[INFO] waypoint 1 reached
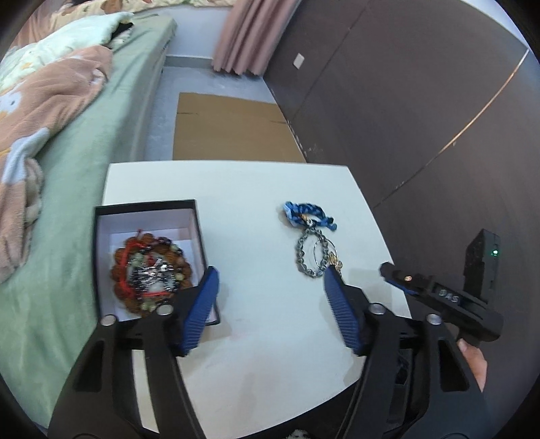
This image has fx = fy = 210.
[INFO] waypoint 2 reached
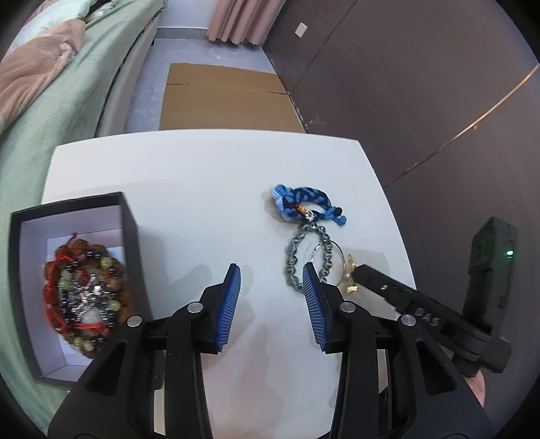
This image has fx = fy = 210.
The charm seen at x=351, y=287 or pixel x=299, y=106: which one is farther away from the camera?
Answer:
Pixel x=299, y=106.
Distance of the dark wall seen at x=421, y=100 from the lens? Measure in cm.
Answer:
44.8 centimeters.
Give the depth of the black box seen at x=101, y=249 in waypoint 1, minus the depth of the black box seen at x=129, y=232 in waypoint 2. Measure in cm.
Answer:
3.3 centimeters.
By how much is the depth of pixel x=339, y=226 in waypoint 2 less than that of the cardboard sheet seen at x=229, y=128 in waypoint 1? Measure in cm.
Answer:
79.5 centimeters.
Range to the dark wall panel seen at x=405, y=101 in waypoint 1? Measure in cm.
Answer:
55.7 centimeters.
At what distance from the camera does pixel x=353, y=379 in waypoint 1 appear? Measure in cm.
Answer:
20.5 centimeters.
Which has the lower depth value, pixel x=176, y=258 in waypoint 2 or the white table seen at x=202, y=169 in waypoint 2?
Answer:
Pixel x=176, y=258 in waypoint 2.
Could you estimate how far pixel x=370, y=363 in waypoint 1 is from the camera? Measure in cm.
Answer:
4.9 centimeters.
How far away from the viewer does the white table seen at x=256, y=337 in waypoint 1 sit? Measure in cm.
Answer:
20.3 centimeters.
